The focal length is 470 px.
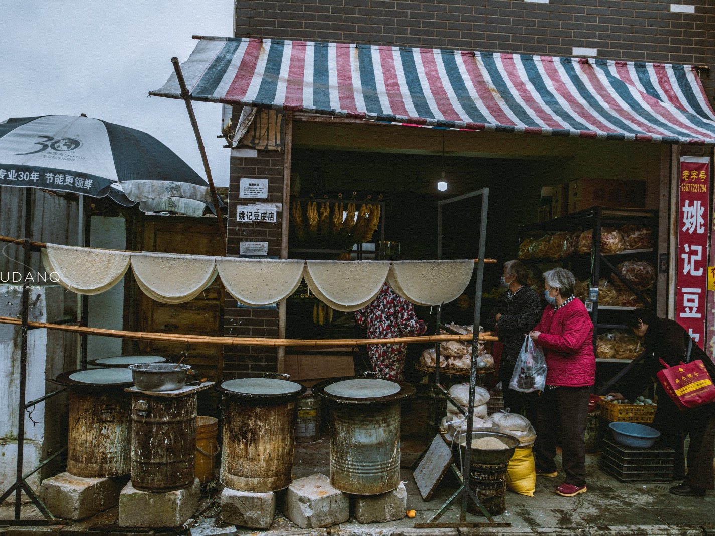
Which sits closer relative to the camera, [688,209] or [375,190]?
[688,209]

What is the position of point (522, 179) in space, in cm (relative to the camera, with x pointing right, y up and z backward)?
(369, 198, -1052)

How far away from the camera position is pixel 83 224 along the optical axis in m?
6.81

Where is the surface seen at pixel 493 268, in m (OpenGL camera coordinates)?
(3.11, -0.01, -10.72)

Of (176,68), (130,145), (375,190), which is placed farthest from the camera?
(375,190)

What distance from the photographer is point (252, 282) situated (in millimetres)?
4121

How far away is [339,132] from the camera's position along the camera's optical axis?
24.5ft

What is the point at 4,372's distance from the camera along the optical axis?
15.3ft

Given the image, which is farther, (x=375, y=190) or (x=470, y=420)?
(x=375, y=190)

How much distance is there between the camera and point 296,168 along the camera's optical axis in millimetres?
9832

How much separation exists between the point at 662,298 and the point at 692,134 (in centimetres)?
212

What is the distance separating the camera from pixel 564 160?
868 centimetres

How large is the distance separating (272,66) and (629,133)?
3.97m

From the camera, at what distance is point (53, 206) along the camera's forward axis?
19.5ft

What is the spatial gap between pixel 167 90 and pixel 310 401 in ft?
12.7

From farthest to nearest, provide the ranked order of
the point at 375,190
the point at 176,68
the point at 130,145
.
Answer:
the point at 375,190
the point at 130,145
the point at 176,68

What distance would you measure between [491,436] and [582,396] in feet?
3.53

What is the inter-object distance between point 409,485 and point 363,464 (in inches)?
43.7

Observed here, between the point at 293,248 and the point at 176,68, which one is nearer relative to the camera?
the point at 176,68

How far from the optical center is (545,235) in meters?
7.44

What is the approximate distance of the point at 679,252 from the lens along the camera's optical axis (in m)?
6.00

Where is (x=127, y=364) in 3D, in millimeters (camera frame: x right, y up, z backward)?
(-2585, -1083, -5234)

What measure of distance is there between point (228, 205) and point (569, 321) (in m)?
4.14
